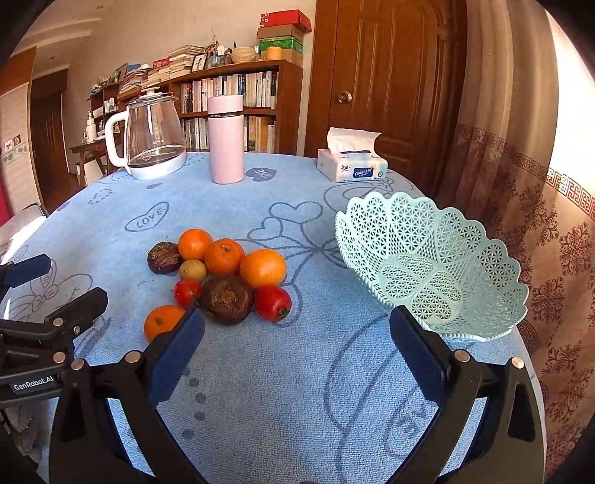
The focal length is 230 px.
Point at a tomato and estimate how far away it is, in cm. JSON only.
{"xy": [271, 299], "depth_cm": 17.1}
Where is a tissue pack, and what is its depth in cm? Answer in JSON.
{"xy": [350, 158], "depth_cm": 41.6}
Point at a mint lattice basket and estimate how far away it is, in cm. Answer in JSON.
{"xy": [428, 259], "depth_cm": 25.1}
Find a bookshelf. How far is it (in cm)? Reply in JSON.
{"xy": [286, 113], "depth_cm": 102.8}
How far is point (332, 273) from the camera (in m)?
0.228
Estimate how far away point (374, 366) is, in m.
0.147
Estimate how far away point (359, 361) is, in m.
0.151
